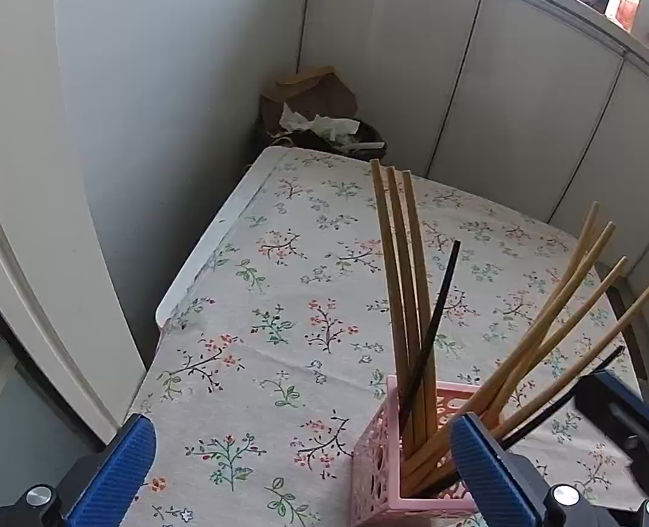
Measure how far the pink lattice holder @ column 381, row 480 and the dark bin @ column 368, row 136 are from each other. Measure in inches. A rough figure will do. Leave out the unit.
28
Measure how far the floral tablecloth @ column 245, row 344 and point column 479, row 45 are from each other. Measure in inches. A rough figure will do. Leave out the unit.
34
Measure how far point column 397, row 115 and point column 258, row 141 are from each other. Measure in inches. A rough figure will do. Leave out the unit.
15
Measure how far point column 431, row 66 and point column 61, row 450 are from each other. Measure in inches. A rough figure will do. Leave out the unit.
39
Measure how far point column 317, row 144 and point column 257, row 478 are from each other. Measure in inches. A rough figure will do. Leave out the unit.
22
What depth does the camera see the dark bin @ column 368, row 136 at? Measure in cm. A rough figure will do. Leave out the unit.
76
